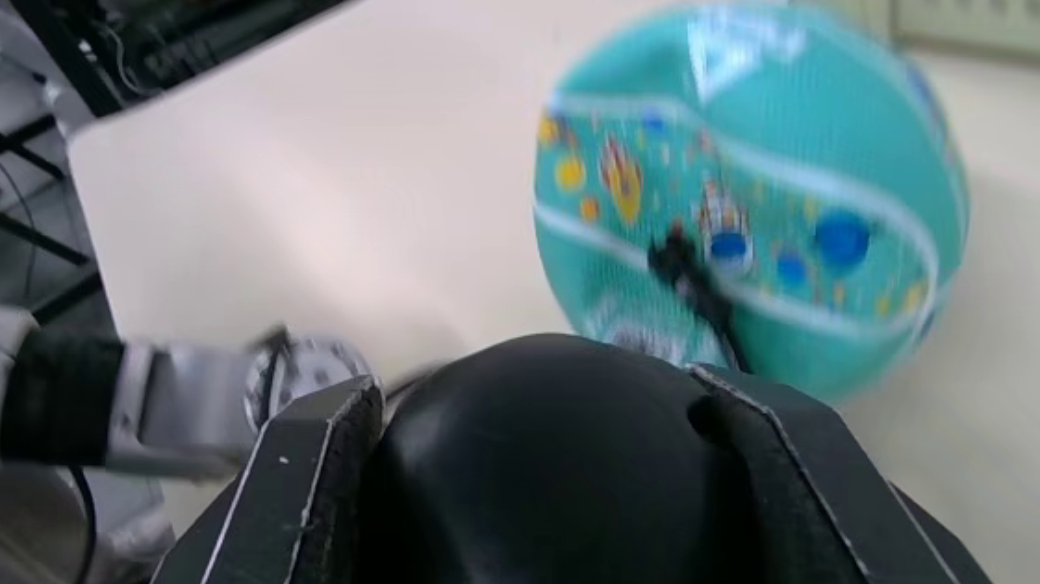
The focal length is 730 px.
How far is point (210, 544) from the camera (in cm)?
6.3
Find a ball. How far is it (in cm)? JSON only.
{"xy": [751, 190], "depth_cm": 26.8}
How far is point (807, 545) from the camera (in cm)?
6.5
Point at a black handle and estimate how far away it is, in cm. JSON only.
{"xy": [547, 542], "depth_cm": 7.1}
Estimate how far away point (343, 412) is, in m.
0.082
